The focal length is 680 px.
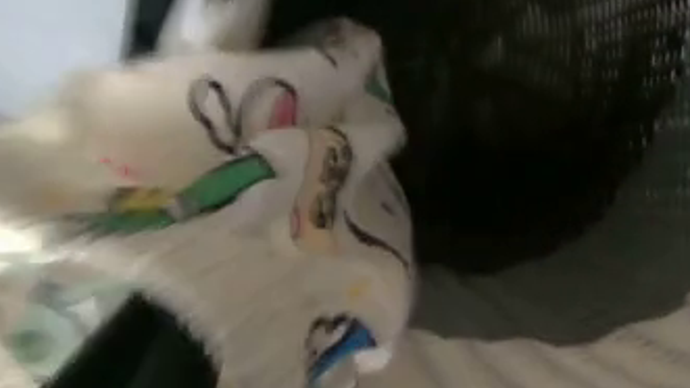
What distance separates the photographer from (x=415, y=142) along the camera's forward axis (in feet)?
1.994

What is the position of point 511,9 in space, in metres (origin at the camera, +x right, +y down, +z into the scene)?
(0.155, -0.171, 0.620)

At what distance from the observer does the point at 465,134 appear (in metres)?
0.612

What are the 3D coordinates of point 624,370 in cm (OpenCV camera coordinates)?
(11.9, 7.5, 27.0)

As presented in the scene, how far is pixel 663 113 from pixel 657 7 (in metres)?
0.103

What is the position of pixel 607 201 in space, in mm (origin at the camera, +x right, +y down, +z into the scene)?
(202, 5, 496)

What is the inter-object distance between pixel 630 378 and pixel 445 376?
78mm

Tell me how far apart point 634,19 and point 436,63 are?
177mm

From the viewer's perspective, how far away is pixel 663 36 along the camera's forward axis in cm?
53.4

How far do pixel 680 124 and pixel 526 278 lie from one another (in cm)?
17.8

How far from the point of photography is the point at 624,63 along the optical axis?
564 mm

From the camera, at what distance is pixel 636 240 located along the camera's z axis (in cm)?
42.4

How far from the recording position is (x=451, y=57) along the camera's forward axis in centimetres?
60.9

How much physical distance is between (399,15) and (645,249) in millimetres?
303

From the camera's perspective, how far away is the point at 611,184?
508 mm

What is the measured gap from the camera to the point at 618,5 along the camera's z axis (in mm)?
580

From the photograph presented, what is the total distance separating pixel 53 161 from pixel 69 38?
45.1 cm

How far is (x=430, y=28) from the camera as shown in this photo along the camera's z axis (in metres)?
0.604
